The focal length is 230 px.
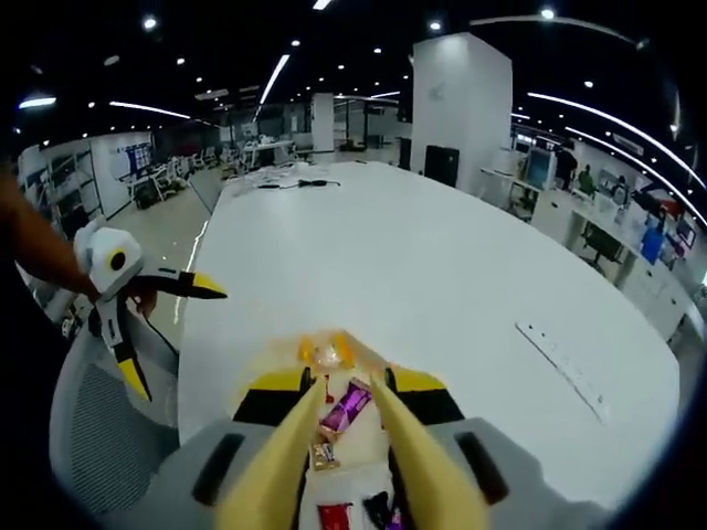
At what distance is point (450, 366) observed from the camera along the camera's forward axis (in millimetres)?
300

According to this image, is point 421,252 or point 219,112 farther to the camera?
point 219,112

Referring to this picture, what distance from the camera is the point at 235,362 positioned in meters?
0.301

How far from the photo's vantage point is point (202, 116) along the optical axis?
4.389 m

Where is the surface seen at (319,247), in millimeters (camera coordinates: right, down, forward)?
(-75, -49, 578)

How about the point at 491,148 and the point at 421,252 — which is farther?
the point at 491,148

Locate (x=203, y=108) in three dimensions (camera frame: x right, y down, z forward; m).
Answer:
(-3.968, -4.315, 4.273)

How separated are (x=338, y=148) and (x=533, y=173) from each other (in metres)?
5.206

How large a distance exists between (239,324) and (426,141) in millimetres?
3221

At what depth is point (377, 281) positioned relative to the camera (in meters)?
0.471

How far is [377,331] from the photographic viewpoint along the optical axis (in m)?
0.362

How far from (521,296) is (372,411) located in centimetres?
41.4

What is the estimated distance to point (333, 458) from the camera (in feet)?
0.622

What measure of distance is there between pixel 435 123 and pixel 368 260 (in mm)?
2899

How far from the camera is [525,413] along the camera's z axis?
210 millimetres

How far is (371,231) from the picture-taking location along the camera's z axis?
2.153 feet

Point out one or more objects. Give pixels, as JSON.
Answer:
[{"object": "loose red candy", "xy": [335, 515]}]

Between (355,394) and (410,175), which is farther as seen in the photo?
(410,175)
